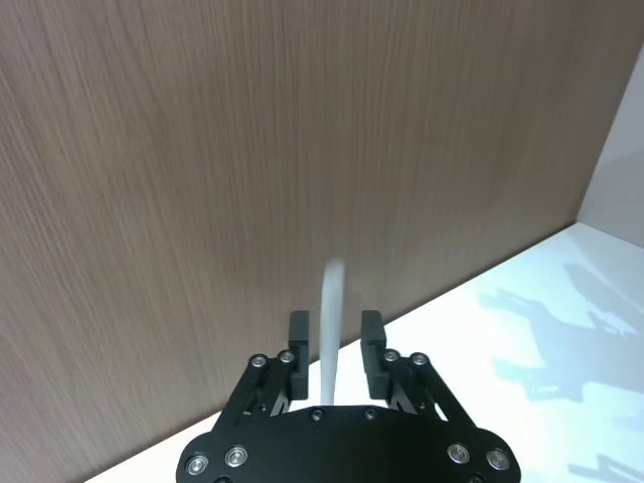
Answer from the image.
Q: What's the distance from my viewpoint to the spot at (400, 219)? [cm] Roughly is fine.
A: 43
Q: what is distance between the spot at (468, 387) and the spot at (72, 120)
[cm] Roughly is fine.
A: 43
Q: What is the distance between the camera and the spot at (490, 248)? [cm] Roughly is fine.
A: 58
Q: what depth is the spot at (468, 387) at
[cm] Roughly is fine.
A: 43
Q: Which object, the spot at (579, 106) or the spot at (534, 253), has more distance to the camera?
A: spot at (534, 253)
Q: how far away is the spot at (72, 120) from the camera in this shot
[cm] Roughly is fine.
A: 22
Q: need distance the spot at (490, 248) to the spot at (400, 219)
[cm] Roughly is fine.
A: 22
